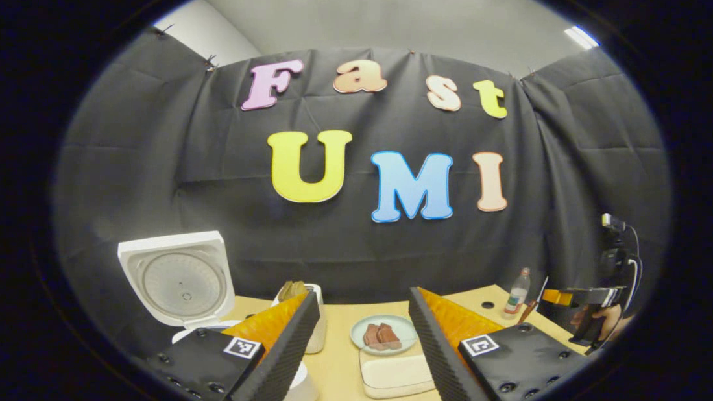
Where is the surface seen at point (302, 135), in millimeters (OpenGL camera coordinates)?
(-232, 319, -830)

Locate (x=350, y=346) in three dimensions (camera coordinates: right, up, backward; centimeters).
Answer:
(-2.3, -51.9, -49.4)

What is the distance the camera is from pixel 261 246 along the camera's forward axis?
83.2cm

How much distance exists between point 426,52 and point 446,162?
2.397ft

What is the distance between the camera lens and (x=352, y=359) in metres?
0.43

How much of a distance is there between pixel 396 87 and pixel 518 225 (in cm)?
98.8

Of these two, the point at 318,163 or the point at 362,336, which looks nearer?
the point at 362,336

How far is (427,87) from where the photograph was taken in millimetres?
825

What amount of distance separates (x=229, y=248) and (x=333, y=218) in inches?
20.71

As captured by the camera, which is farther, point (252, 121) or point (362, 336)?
point (252, 121)

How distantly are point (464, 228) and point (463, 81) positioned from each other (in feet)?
2.85

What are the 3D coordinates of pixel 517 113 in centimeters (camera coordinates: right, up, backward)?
(90.9, 56.7, -81.0)

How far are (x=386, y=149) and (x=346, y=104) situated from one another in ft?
1.00

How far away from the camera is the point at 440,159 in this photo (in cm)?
83.0

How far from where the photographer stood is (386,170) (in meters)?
0.84

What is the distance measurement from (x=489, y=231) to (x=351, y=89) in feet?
3.30

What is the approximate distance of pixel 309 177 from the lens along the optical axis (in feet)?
2.78

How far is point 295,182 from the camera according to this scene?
83.3 cm

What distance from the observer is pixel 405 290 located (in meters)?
0.87

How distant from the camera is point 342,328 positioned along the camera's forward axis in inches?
23.62

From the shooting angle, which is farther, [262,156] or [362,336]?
[262,156]
